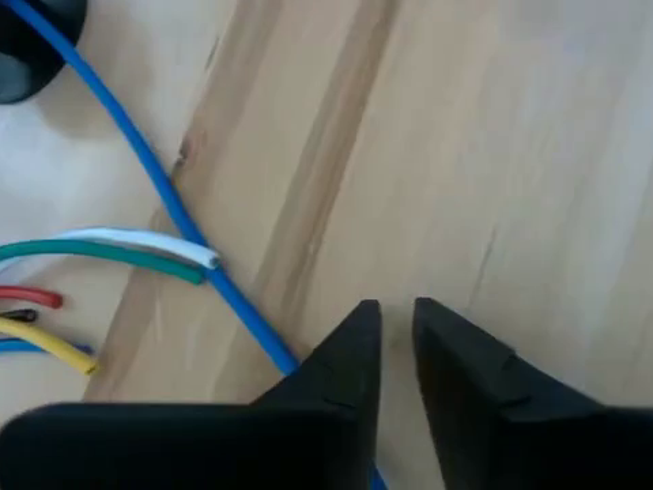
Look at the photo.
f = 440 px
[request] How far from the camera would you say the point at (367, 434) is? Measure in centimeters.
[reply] 7.2 centimeters.
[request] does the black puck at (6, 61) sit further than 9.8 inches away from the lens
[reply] No.
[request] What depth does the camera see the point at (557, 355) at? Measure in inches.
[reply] 3.7 inches.
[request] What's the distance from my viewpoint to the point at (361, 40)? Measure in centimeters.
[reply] 12.8 centimeters.
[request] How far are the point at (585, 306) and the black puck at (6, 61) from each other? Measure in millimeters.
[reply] 213 millimeters.
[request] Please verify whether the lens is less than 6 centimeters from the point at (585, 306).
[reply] No.
